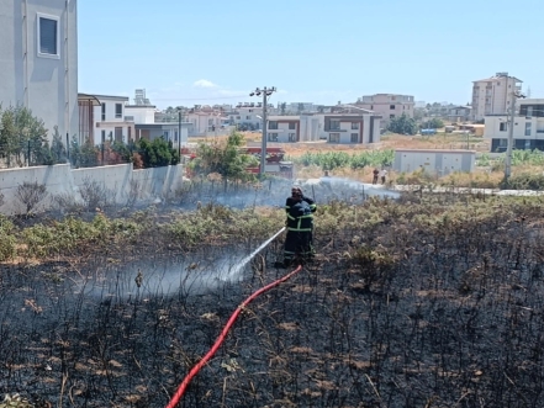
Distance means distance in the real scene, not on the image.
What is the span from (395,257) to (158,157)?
51.7 ft

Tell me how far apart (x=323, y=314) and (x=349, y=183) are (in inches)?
1051

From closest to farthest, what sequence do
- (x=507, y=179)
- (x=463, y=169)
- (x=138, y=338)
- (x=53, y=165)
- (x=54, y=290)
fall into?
(x=138, y=338)
(x=54, y=290)
(x=53, y=165)
(x=507, y=179)
(x=463, y=169)

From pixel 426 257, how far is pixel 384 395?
6.22 metres

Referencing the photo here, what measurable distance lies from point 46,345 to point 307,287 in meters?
3.73

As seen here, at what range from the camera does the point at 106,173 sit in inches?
850

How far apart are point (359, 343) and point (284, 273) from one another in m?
3.22

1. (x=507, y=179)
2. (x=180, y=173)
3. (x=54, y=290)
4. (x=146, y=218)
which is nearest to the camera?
(x=54, y=290)

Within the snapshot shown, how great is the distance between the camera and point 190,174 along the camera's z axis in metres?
29.1

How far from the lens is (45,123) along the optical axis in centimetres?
2484

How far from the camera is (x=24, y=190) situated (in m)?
17.7

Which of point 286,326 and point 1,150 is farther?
point 1,150

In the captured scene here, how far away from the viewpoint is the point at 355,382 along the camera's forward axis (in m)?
5.70

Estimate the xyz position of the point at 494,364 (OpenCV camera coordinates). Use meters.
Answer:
(2.17, 1.57, 6.38)

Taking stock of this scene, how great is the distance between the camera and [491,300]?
28.9ft

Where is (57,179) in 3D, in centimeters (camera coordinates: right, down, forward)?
(-618, -71, 1935)

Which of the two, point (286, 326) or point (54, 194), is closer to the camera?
point (286, 326)

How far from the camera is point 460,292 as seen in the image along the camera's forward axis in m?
9.12

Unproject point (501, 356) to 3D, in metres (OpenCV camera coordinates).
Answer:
(2.33, 1.56, 6.64)

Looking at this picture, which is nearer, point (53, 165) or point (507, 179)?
point (53, 165)

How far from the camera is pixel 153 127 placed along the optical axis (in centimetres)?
5223

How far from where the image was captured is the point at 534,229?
15933 millimetres

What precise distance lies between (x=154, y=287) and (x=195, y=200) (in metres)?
13.0
